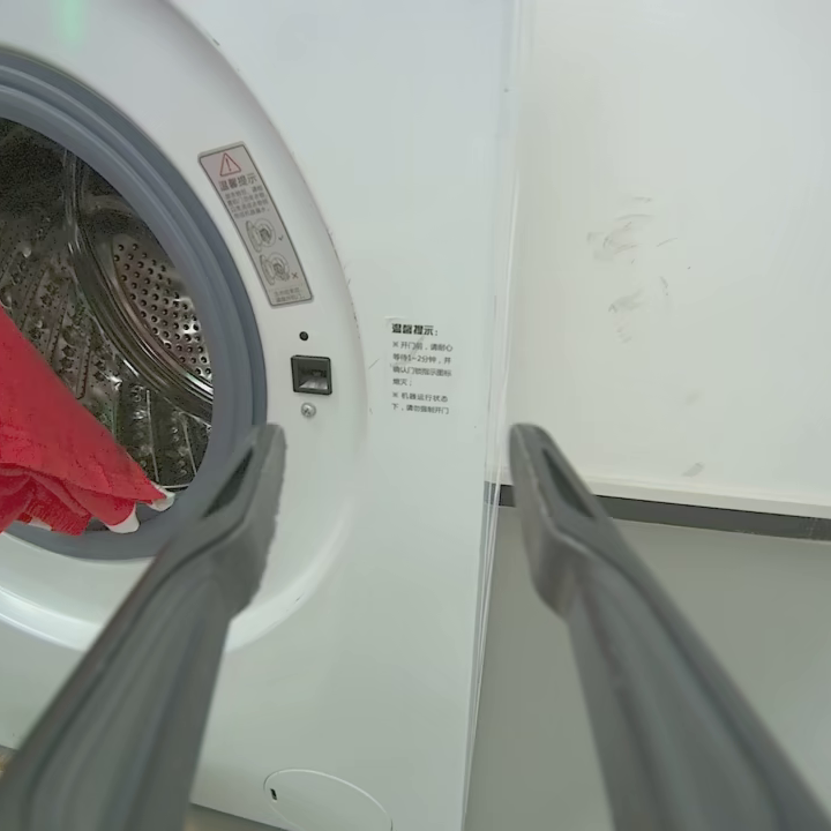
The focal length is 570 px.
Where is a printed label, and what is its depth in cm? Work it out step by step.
Location: (230, 165)
Endpoints: (221, 149), (297, 302)
Span in the image = √((297 − 221)² + (302 − 149)²) = 171 px
True span ≈ 8.3 cm
Depth = focal length × true span / span in the image = 570 × 8.3 / 171 = 27.7 cm
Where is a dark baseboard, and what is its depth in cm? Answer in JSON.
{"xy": [732, 517], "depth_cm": 90.1}
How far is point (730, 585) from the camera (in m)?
0.82
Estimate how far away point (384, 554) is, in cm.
33.9
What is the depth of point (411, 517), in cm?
32.3
